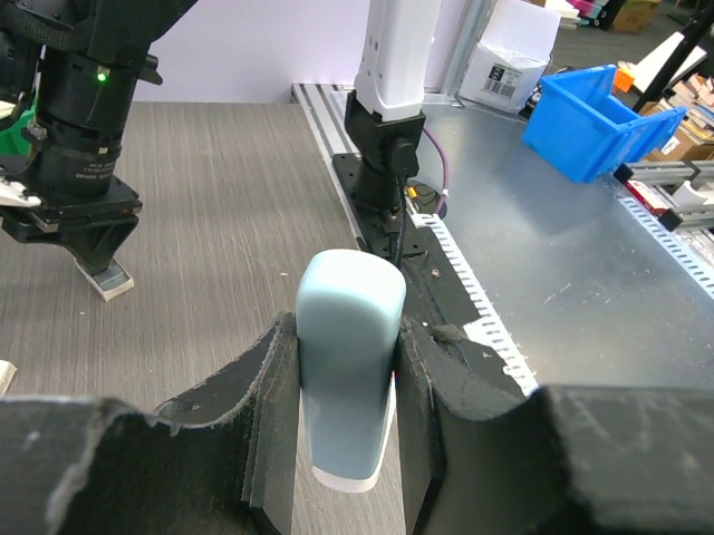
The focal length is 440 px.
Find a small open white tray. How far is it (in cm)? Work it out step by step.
Position in the image: (108, 281)
Opposite edges: (91, 283), (116, 261)
Apparent size = √((116 − 91)² + (283 − 261)²) = 33 px
Real size ≈ 3.1 cm
Distance from the camera = focal length × real size / apparent size = 440 × 3.1 / 33 = 41.3 cm
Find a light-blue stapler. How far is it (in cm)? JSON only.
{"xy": [348, 368], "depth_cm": 12.6}
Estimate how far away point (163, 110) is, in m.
0.635
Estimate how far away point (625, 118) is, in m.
0.775
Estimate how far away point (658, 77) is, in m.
2.653
